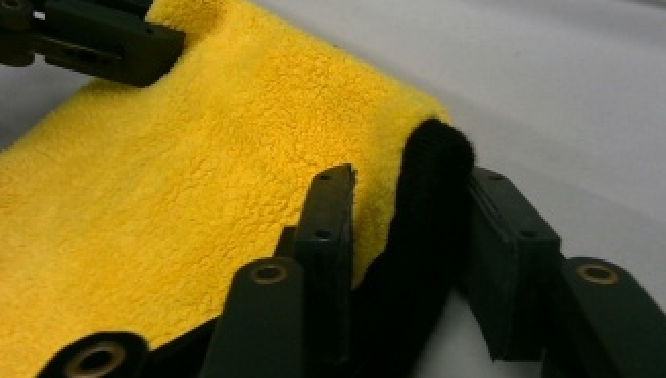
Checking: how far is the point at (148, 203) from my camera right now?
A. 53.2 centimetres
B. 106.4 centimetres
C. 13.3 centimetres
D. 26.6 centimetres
C

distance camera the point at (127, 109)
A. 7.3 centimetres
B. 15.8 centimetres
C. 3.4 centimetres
B

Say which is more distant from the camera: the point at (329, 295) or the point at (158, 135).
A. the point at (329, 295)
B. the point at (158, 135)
B

